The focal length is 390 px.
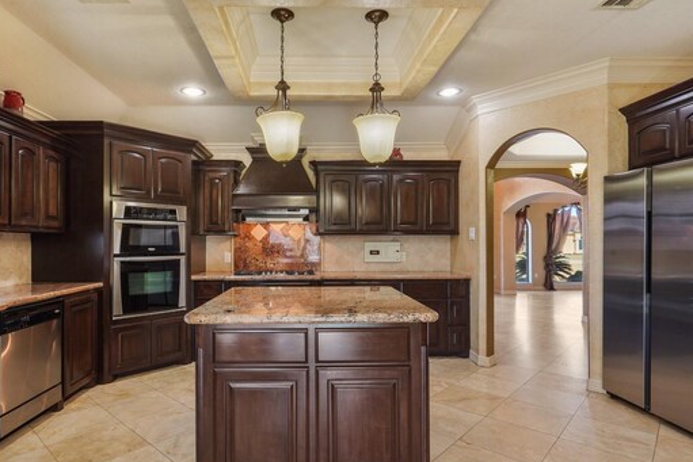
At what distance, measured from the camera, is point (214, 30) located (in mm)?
2648

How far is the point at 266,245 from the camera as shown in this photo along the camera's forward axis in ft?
16.8

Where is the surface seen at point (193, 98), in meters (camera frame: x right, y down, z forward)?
(-1.70, -1.46, 4.22)

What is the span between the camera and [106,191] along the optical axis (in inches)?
138

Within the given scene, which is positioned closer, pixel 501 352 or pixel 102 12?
pixel 102 12

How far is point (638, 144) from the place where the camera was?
3.47 m

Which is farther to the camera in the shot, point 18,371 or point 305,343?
point 18,371

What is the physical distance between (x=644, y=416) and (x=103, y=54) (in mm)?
5193

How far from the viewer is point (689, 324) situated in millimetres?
2838

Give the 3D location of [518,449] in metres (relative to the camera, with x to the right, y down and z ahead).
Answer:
(1.10, 1.41, 2.55)

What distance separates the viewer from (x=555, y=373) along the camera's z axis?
13.4ft

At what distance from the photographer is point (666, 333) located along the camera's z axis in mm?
2982

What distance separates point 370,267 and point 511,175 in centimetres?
350

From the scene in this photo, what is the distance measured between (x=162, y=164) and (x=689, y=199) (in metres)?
4.43

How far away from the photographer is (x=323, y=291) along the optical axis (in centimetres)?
262

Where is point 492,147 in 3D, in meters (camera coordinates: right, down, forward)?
(1.53, -0.88, 4.31)

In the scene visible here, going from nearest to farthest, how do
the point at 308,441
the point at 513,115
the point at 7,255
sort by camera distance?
the point at 308,441 → the point at 7,255 → the point at 513,115

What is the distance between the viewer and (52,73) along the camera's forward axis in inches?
126

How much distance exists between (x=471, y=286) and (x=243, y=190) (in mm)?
2862

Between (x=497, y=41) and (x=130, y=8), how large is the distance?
2.68m

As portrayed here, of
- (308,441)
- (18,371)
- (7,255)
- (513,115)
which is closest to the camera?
(308,441)

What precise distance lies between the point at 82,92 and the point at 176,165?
1083 mm

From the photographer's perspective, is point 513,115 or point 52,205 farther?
point 513,115
